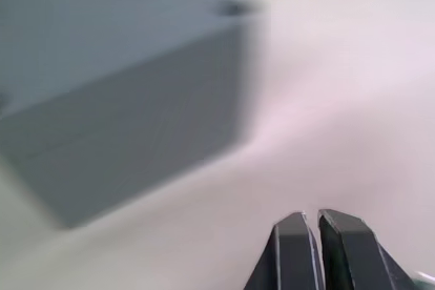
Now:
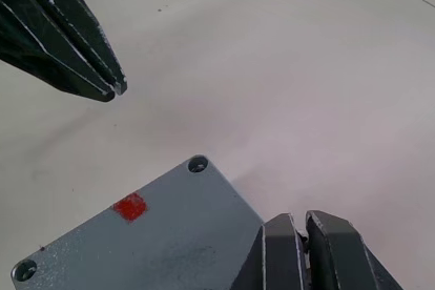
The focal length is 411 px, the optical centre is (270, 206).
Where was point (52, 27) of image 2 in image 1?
out of view
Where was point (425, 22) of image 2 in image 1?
out of view
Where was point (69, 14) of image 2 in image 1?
out of view
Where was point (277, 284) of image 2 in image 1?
on the gripper
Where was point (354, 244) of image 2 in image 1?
on the gripper
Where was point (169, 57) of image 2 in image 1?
out of view
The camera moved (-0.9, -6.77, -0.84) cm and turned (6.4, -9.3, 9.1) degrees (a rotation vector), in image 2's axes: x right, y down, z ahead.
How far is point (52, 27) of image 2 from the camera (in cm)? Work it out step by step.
Same point in image 1: out of view, so can't triangulate
Depth by eye ≈ 11.9 cm
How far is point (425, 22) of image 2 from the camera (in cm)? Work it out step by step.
Same point in image 1: out of view, so can't triangulate
Depth by eye ≈ 26.3 cm
